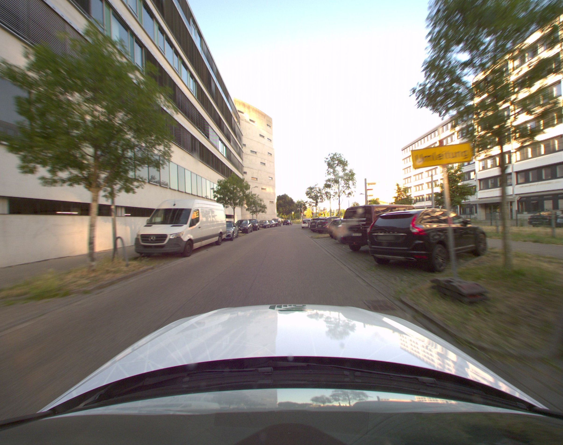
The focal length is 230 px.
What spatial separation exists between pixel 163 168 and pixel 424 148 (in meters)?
7.66

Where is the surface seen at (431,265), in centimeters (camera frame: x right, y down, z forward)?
(384, 107, 576)

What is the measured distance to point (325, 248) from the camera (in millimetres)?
11483

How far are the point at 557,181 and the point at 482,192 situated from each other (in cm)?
1025

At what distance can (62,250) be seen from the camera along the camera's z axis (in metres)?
9.48

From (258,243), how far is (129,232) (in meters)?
7.61

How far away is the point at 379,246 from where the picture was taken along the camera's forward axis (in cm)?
634

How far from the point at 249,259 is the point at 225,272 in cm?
226

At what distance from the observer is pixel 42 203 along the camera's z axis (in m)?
10.2

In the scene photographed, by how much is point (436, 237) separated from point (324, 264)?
10.8 ft

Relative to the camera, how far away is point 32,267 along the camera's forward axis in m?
7.22

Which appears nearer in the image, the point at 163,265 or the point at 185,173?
the point at 163,265

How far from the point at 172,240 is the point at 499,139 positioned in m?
10.1

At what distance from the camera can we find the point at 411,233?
225 inches

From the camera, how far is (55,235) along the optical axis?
9.20 m

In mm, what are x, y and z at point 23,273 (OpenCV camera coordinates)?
(-7283, 1401, 6510)

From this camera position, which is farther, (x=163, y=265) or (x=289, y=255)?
(x=289, y=255)

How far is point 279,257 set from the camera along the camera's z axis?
9006 millimetres

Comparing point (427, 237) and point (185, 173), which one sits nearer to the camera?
point (427, 237)

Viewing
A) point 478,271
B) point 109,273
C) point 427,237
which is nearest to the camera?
point 478,271

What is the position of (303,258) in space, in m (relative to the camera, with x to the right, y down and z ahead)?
(0.84, 1.37, 8.82)

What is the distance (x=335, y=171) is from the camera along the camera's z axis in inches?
733

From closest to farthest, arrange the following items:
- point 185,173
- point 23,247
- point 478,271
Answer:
point 478,271
point 23,247
point 185,173
